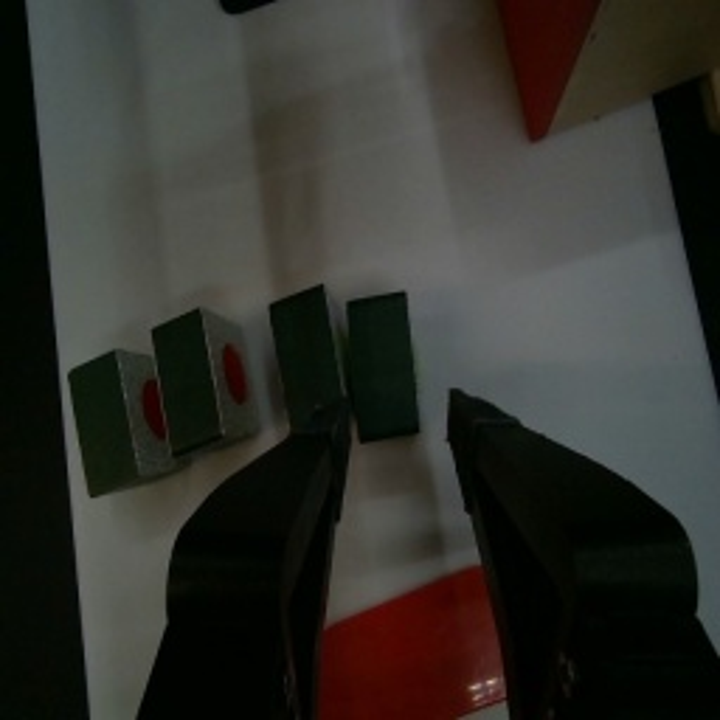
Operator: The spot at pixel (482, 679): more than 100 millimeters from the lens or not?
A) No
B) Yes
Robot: B
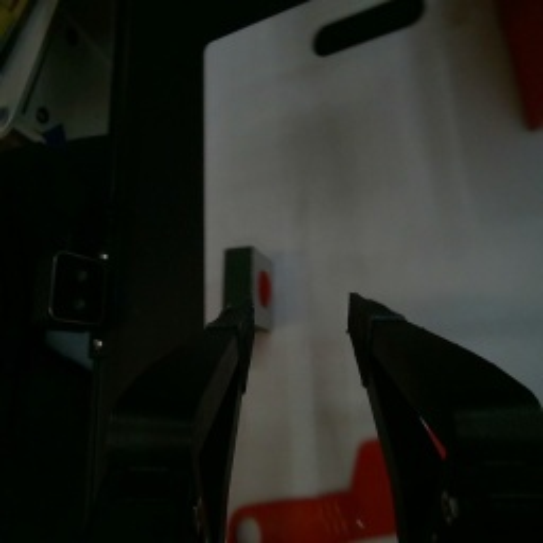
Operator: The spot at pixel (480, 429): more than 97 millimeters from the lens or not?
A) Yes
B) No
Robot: B
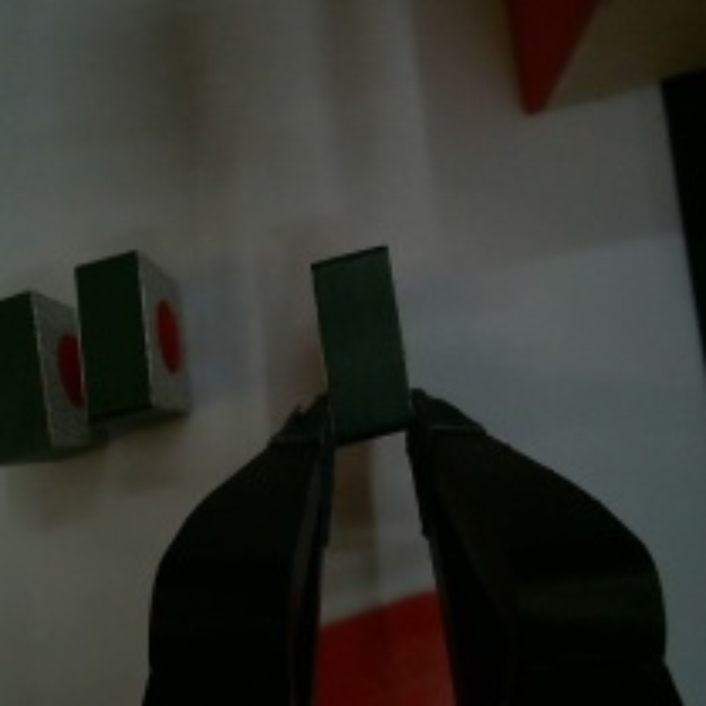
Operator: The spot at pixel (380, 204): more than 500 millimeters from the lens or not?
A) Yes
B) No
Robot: B
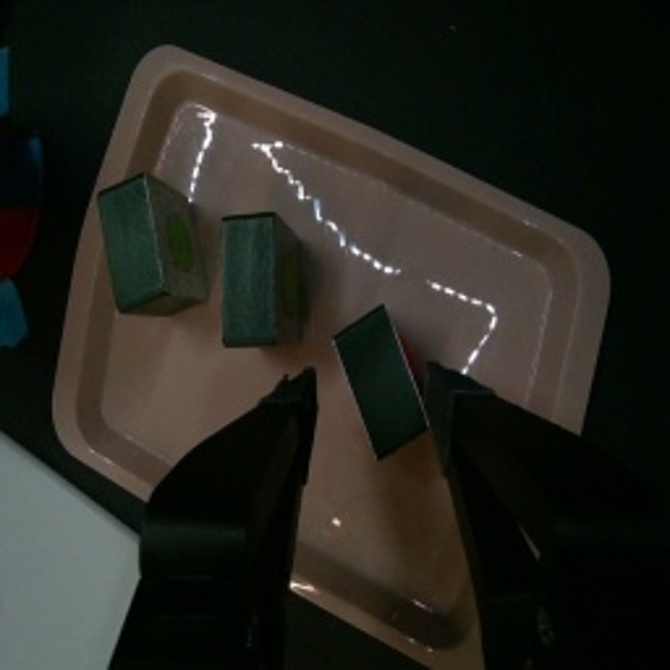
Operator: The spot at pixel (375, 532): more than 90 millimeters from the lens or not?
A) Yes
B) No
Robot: A
